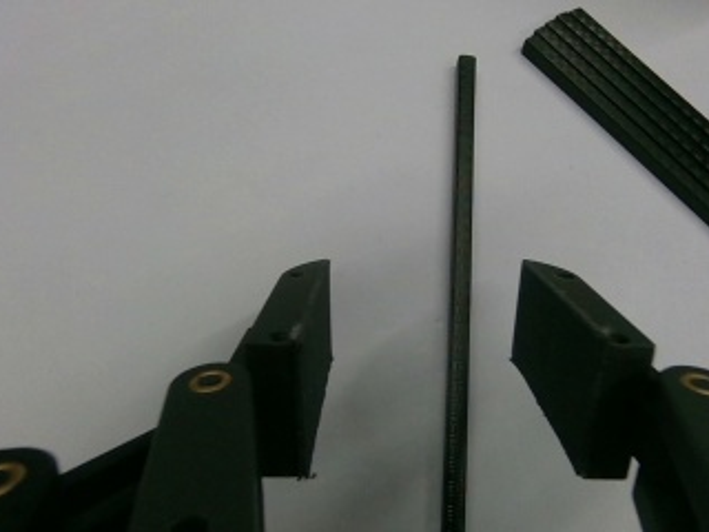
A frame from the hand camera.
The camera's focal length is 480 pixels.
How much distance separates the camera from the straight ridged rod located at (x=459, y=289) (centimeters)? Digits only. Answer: 13.0
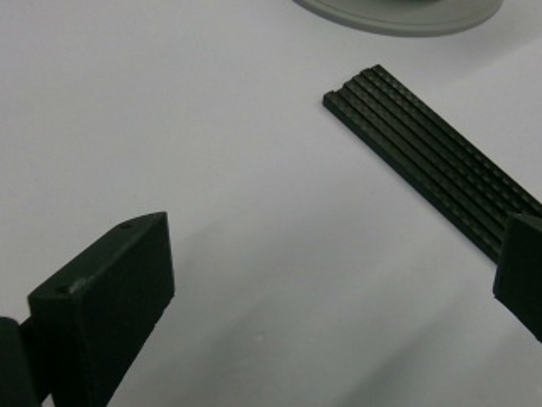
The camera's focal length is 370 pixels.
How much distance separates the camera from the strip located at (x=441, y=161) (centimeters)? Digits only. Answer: 14.9
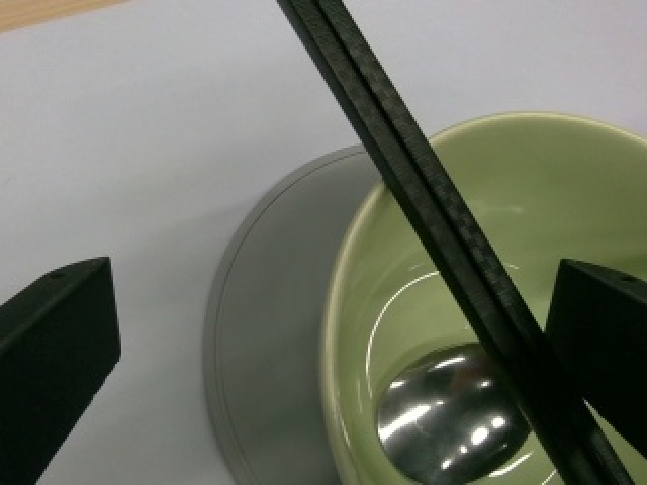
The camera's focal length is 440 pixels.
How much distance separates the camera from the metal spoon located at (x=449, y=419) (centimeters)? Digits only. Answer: 12.2
